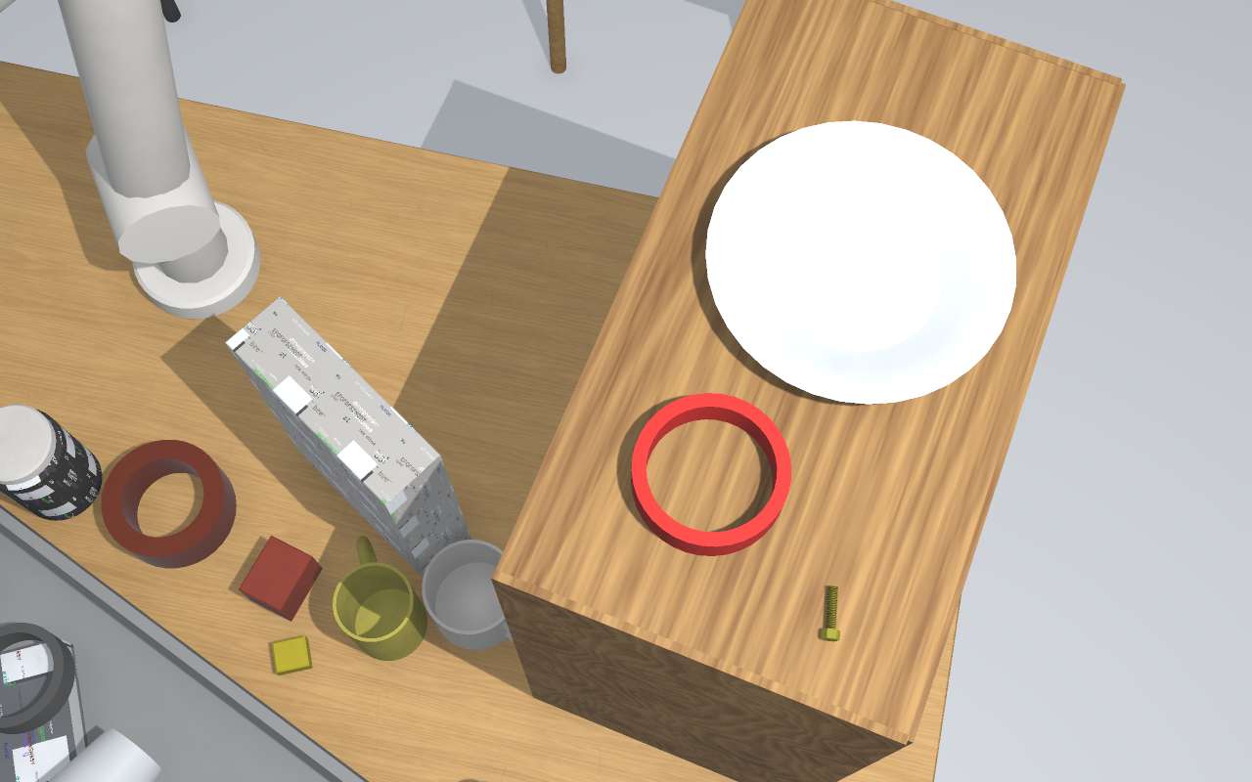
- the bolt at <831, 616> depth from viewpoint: 0.82 meters
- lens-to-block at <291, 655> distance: 1.31 meters
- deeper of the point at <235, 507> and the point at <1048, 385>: the point at <1048, 385>
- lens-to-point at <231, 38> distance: 2.51 meters
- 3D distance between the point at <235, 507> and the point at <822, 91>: 0.73 meters
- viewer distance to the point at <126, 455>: 1.34 meters
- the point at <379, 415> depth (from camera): 1.10 meters
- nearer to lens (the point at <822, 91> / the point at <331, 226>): the point at <822, 91>
